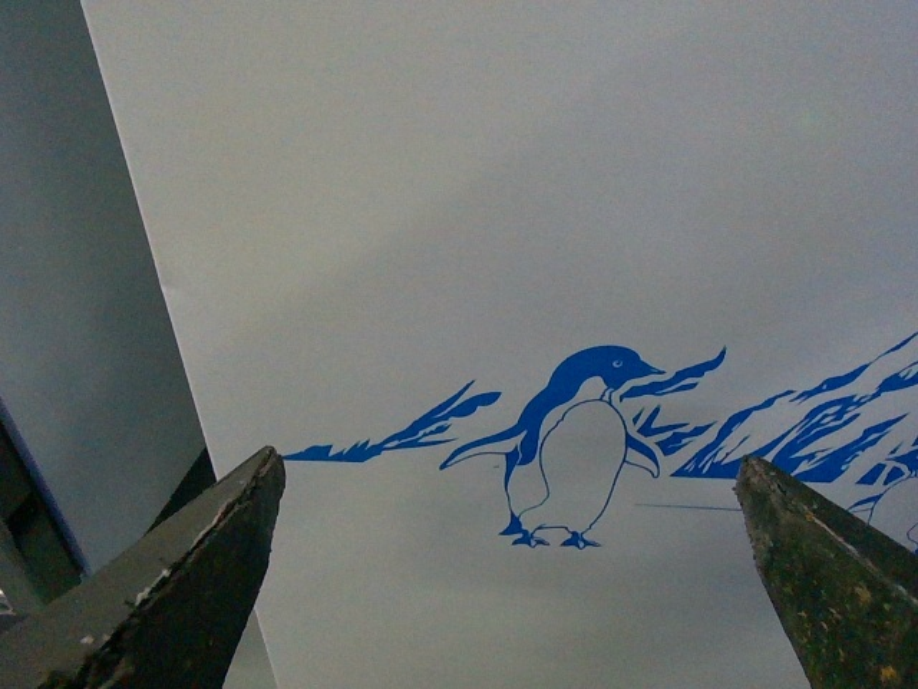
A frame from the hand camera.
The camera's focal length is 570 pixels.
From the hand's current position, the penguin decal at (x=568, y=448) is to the right.
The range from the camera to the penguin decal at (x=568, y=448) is 10.7 inches.
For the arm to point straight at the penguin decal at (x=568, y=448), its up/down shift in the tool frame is 4.2 inches down.
